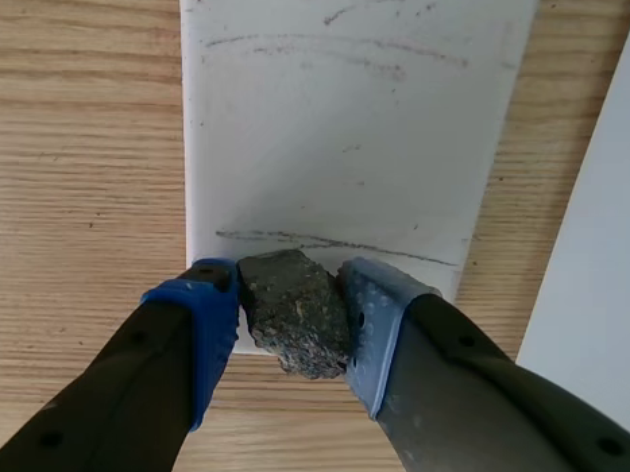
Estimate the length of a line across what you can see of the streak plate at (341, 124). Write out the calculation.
True span: about 6.0 cm
Opposite edges: (184, 124), (503, 124)
Apparent span = 503 - 184 = 319 px
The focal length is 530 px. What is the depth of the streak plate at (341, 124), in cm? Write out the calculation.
Depth = focal length * true span / apparent span = 530 * 6.0 / 319 = 10.0 cm
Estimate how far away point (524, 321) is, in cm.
13.8
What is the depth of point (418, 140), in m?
0.10
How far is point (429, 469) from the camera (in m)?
0.10
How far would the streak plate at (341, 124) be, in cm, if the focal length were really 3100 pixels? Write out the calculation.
Depth = focal length * true span / apparent span = 3100 * 6.0 / 319 = 58.3 cm
